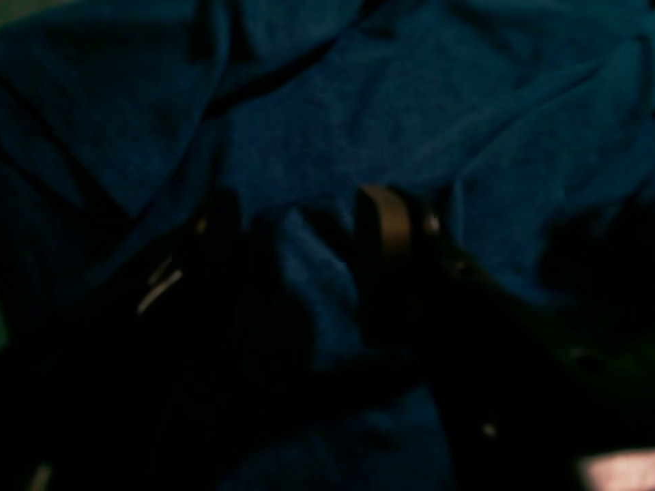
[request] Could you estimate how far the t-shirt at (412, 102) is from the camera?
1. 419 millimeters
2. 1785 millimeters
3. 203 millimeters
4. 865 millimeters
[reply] 3.
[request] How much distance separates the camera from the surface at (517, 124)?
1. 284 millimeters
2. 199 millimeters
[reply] 2.
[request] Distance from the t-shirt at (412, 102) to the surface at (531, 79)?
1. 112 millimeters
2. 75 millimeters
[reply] 2.
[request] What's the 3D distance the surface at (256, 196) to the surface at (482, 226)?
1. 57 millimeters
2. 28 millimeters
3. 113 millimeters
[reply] 3.
